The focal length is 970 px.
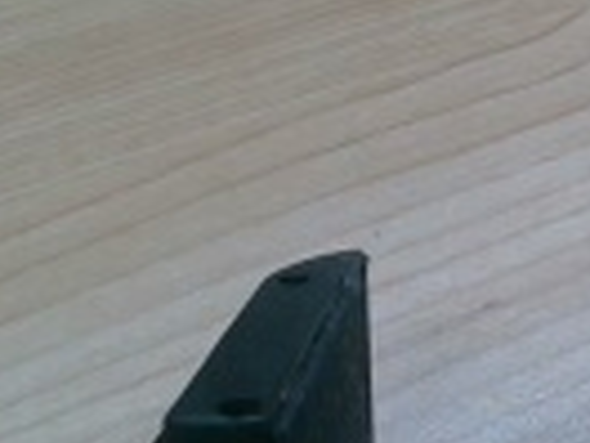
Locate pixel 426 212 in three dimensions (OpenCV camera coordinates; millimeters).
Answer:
(21, -1, 151)

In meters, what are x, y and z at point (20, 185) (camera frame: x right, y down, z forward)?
(-0.043, -0.005, 0.172)

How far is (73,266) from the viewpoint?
0.159m

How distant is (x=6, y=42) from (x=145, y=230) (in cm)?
5.7

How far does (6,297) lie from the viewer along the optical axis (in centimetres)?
15.8

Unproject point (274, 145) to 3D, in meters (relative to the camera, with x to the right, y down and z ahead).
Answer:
(-0.002, -0.012, 0.166)

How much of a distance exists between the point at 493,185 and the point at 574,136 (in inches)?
0.65

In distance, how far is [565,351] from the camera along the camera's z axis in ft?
0.430

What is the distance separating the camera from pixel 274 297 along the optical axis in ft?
0.304

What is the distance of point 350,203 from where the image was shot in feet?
0.509

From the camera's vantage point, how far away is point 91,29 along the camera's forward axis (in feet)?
0.635

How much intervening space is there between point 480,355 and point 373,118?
49 mm

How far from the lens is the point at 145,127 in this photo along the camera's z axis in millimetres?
175

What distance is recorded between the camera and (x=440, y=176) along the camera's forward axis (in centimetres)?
15.5

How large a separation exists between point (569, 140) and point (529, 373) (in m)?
0.043

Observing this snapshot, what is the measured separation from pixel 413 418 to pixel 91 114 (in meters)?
0.083

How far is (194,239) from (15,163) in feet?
0.122

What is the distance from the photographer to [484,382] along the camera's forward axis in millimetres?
131
